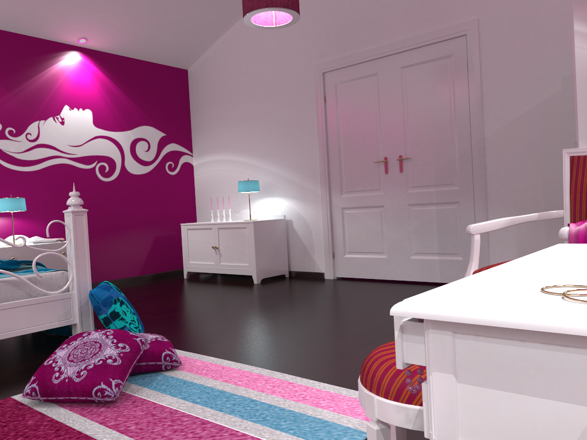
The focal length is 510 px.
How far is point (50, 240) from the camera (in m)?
4.604
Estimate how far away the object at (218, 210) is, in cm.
560.6
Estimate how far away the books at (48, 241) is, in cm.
461.6
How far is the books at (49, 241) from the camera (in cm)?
459.5
